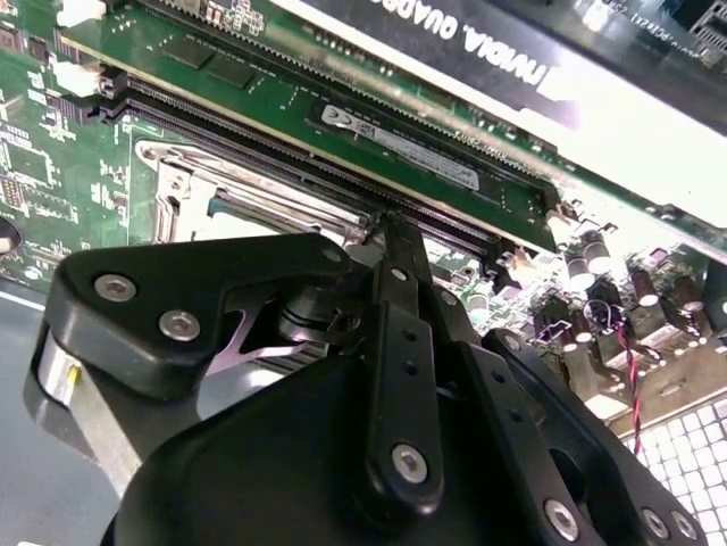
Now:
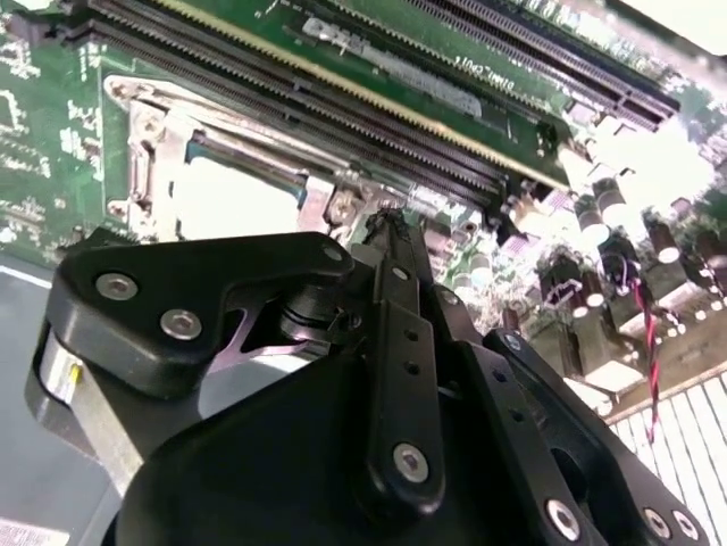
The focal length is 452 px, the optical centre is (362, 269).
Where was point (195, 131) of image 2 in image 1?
[218, 189]
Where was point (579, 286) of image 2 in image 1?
[569, 325]
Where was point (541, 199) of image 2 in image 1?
[532, 256]
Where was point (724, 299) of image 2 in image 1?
[700, 339]
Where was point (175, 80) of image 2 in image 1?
[201, 146]
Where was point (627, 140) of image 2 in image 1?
[609, 201]
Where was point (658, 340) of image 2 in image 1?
[641, 373]
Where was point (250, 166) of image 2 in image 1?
[267, 219]
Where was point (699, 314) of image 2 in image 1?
[677, 351]
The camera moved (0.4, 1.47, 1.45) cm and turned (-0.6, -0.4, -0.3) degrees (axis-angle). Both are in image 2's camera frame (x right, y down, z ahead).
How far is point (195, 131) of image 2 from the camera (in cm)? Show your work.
Same point in image 1: (218, 189)
Lens distortion: small
Without the rotation = (218, 189) rotated by (0.6, 0.4, 0.3) degrees = (222, 184)
Shift in y = 184 - 131 = 53 px
Pixels from centre = 184 - 269 = -85 px
Depth = (focal length * move down - pixels from centre * move ahead) / shift = (452 * 1.47 - (-85) * 1.45) / 53 = (664.44 - (-123.25)) / 53 = 787.69 / 53 = 14.9 cm
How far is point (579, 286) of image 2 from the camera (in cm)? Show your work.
Same point in image 1: (569, 325)
Lens distortion: small
Without the rotation = (569, 325) rotated by (0.6, 0.4, 0.3) degrees = (572, 321)
Shift in y = 321 - 286 = 35 px
Pixels from centre = 321 - 269 = 52 px
Depth = (focal length * move down - pixels from centre * move ahead) / shift = (452 * 1.47 - 52 * 1.45) / 35 = (664.44 - 75.4) / 35 = 589.04 / 35 = 16.8 cm
